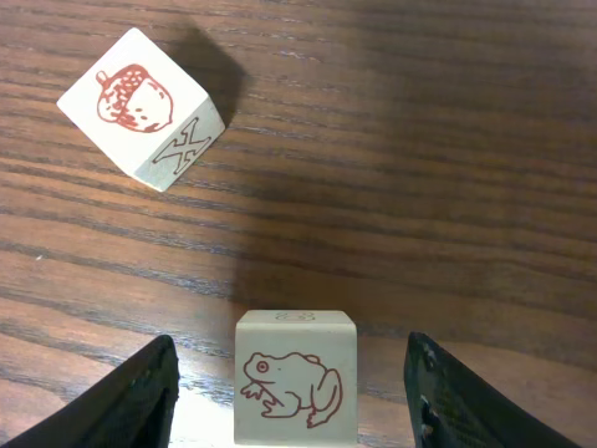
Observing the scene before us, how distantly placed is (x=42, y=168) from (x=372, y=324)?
4.79 inches

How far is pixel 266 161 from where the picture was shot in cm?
13.4

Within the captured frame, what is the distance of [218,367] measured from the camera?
0.420 ft

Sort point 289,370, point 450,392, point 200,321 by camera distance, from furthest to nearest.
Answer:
1. point 200,321
2. point 289,370
3. point 450,392

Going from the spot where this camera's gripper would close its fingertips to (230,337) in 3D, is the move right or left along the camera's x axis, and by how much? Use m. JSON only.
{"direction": "left", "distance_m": 0.018}

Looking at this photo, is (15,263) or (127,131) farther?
(15,263)

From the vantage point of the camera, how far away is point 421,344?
0.285ft

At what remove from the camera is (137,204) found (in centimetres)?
13.2

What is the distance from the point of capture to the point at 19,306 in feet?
0.422

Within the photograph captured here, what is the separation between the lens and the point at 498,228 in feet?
0.438

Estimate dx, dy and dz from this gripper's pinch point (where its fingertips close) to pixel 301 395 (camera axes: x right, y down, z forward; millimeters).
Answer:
(4, 7, 3)

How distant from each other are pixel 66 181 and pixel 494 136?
0.474ft

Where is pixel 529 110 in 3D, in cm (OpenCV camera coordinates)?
(7.7, -3.8, 13.7)

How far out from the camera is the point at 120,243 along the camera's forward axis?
0.430 feet

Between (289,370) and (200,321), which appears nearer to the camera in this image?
(289,370)

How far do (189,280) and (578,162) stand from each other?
0.440 ft

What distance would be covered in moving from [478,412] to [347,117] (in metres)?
0.099

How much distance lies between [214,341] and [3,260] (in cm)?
7.6

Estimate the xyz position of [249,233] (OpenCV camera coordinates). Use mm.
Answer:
(-16, 3, 132)

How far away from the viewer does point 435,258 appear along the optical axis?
0.132 metres

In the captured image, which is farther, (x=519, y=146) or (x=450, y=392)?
(x=519, y=146)

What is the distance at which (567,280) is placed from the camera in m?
0.132

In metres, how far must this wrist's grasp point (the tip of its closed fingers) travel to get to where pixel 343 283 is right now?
0.043

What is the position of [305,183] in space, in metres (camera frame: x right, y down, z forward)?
(0.002, -0.013, 0.134)

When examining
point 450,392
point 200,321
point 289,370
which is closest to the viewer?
point 450,392

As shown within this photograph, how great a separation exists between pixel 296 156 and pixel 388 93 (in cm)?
3.8

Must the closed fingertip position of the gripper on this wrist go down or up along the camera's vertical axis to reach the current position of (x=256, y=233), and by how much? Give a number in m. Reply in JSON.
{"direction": "up", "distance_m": 0.031}
